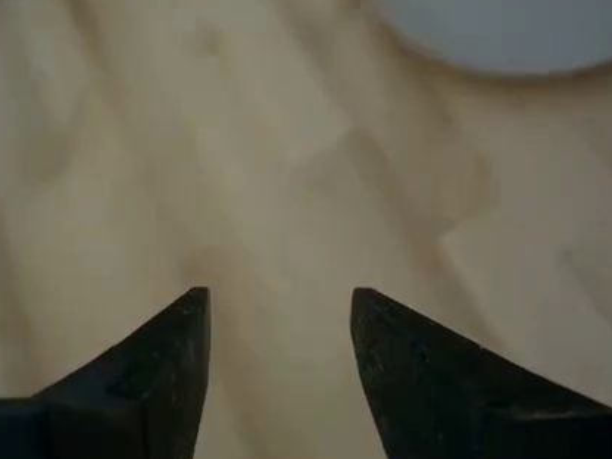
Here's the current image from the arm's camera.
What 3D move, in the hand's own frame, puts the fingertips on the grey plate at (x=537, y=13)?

153mm to the right, then 80mm up, then 195mm forward

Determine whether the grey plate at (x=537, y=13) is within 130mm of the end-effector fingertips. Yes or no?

No

